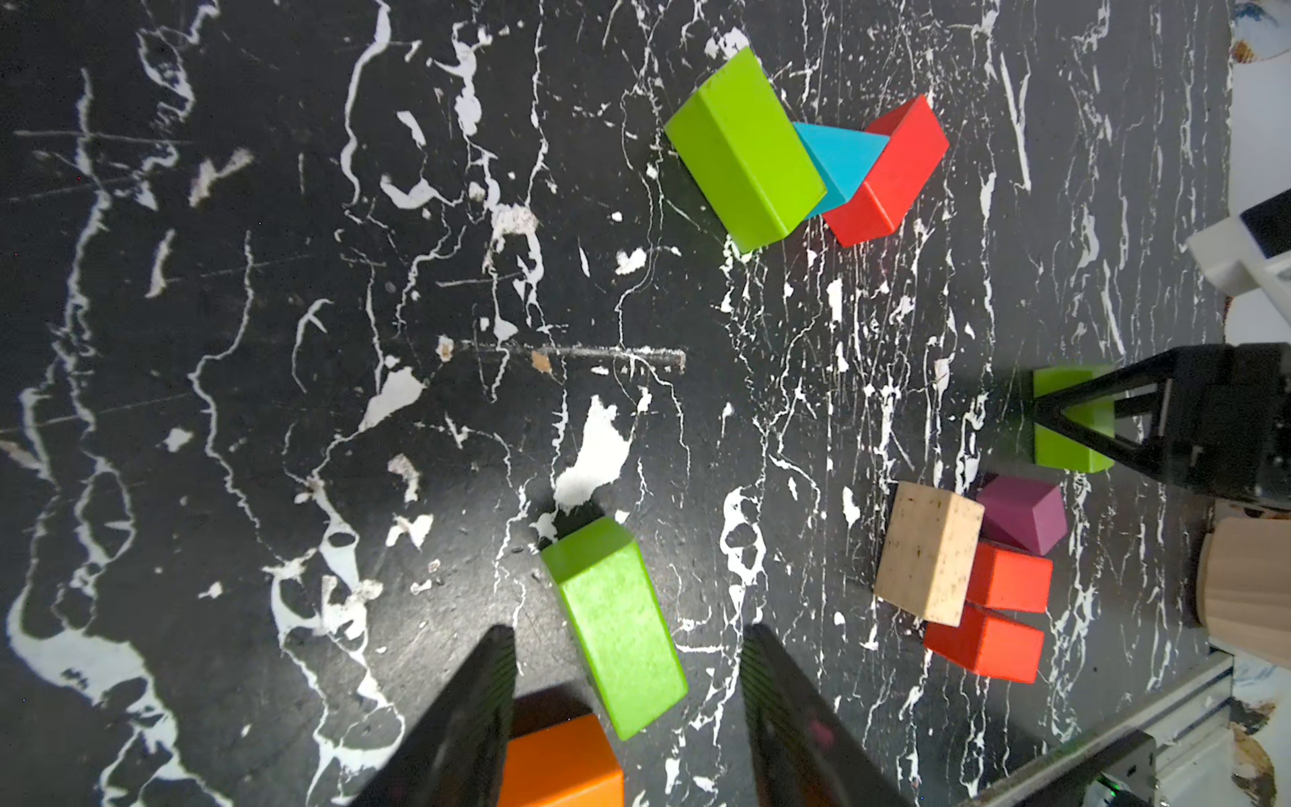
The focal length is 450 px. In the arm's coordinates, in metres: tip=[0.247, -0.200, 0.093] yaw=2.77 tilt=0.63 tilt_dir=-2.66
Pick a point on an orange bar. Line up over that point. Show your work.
Orange bar: at (565, 765)
Where the gripper would land: (540, 542)
Error right in the picture ≈ 0.005 m
Error up in the picture ≈ -0.068 m
Picture right, in the arm's axes = (cos(yaw), sin(yaw)) = (cos(2.77), sin(2.77)) = (-0.932, 0.363)
Picture up, in the arm's axes = (-sin(yaw), cos(yaw)) = (-0.363, -0.932)
Move = error right × picture right + error up × picture up = 0.005 × (-0.932, 0.363) + (-0.068) × (-0.363, -0.932) = (0.020, 0.065) m
Target = tip + move = (0.247, -0.200) + (0.020, 0.065) = (0.267, -0.135) m
Length of the move = √(0.020² + 0.065²) = 0.068 m
Lined up already (within 0.02 m)? 0.068 ≥ 0.02, so no
